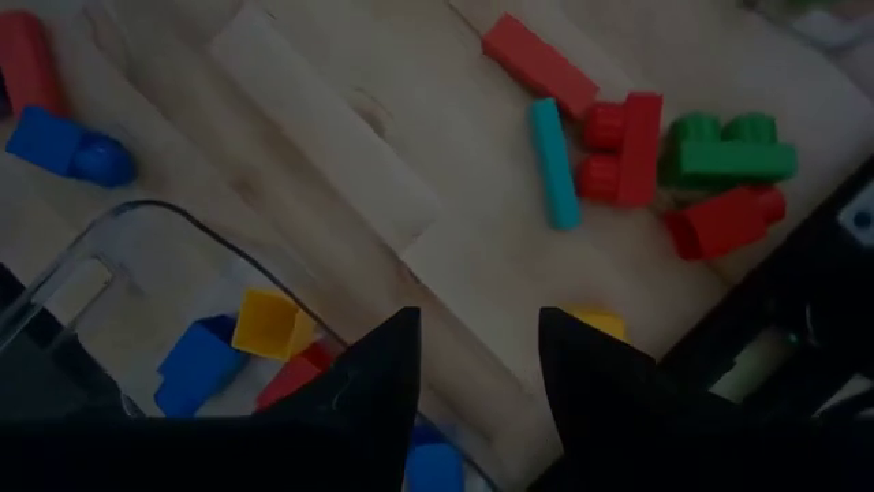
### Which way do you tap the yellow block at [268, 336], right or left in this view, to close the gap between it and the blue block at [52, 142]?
left

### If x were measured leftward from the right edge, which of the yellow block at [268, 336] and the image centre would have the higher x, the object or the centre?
the object

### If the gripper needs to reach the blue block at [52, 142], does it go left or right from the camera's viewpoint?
left

